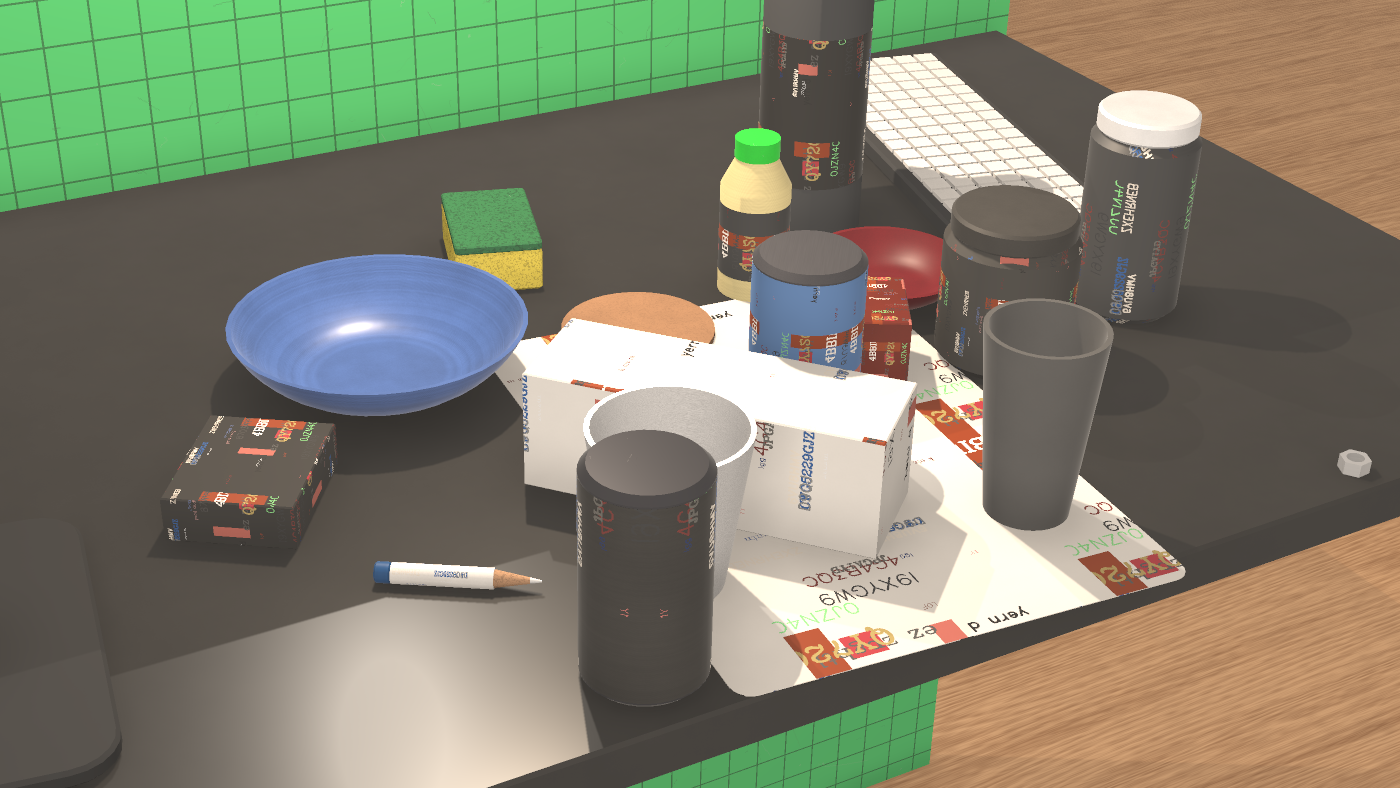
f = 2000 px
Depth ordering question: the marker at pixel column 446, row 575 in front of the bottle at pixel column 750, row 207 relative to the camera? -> Yep.
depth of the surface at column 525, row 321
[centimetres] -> 122.1 cm.
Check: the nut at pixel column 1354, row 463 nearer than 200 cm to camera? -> Yep.
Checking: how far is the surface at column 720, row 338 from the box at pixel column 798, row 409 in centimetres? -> 22.9 cm.
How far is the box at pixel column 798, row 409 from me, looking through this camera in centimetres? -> 107.3 cm.
